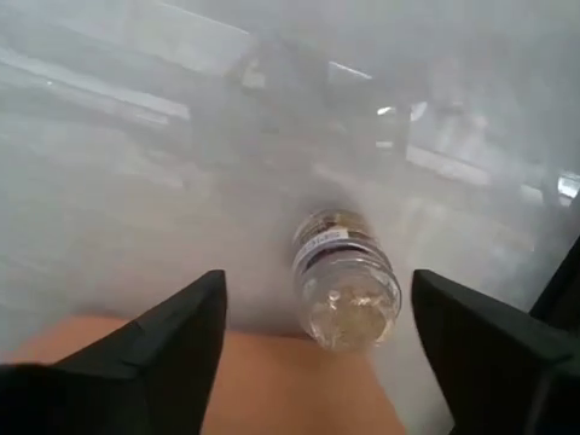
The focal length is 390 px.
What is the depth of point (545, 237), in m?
0.192
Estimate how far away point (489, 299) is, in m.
0.084
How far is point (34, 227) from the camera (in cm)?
19.3
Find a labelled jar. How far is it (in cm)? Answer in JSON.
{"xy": [344, 282], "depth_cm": 13.7}
